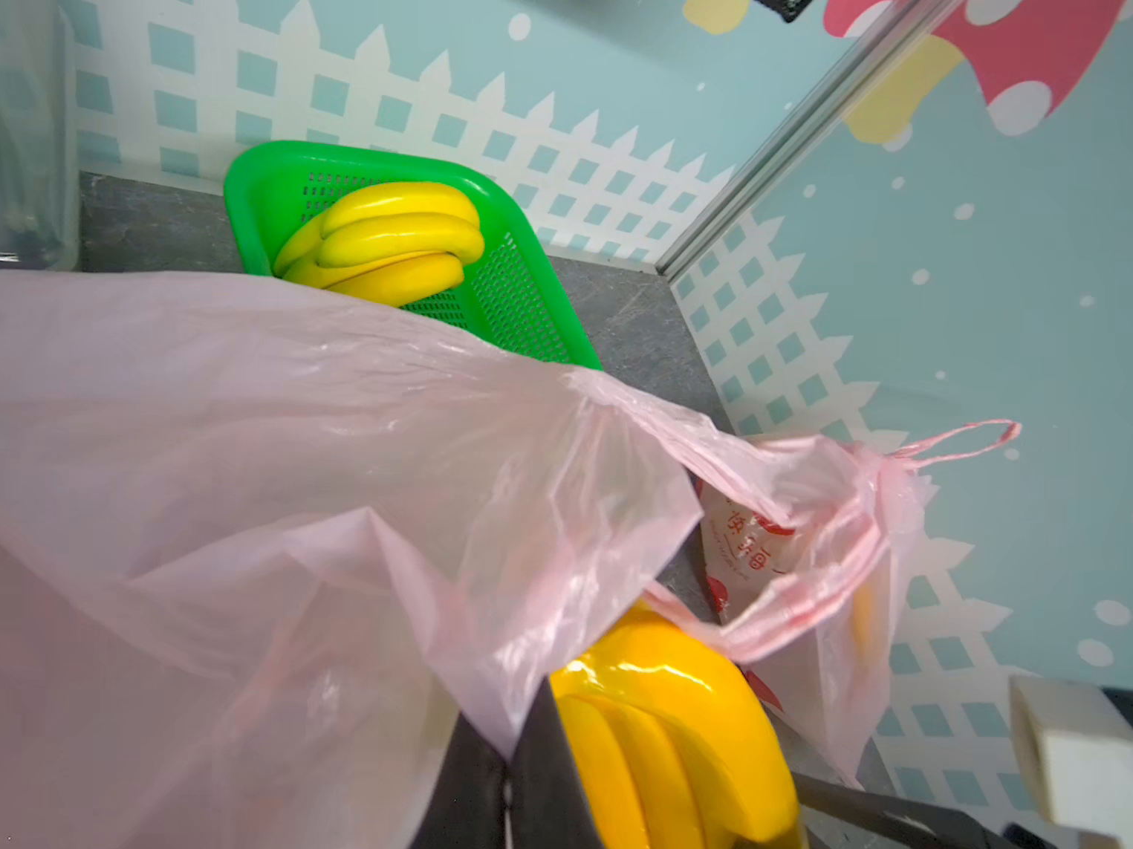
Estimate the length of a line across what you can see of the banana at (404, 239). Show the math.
Actual span ≈ 14.1 cm
Edge pixels: (321, 241), (482, 238)
Span in pixels = √((482 - 321)² + (241 - 238)²) = 161 px
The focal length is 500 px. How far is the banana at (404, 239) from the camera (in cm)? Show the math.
Distance from the camera = focal length · actual span / span in pixels = 500 · 14.1 / 161 = 43.8 cm
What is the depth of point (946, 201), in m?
0.527
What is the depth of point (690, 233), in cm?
77.3
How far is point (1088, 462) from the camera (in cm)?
44.4
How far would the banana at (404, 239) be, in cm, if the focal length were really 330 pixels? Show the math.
Distance from the camera = focal length · actual span / span in pixels = 330 · 14.1 / 161 = 28.9 cm
